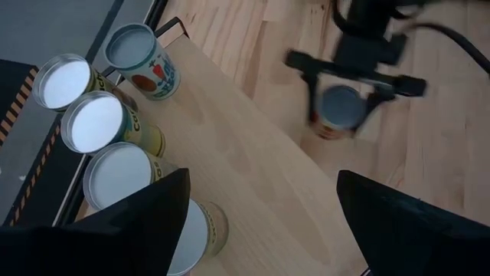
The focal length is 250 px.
Side to side, the width of the can seen at (135, 54) is about 5.7 cm.
In this image, the depth of the can seen at (135, 54) is roughly 28.8 cm.
